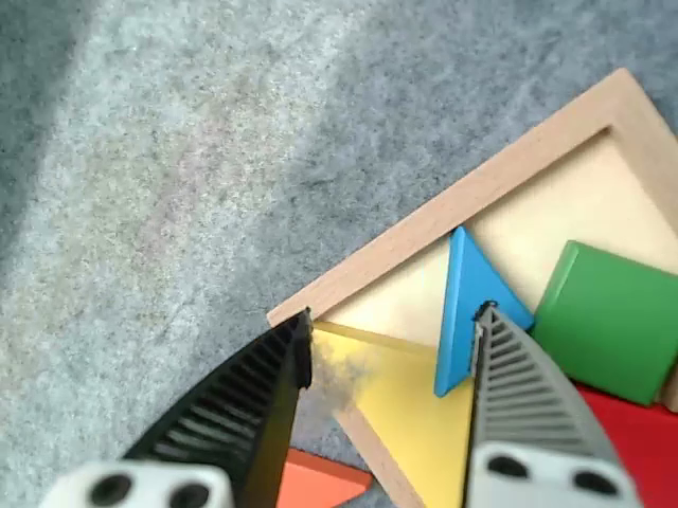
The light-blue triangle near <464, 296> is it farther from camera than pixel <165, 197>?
No.
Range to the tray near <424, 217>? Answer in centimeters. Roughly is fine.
About 14 cm.
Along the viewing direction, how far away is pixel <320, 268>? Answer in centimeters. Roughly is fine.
About 15 cm.
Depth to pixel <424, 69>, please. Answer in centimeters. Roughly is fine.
About 13 cm.
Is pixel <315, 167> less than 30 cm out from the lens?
Yes.
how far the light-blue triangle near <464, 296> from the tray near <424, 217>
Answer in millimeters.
About 25 mm.
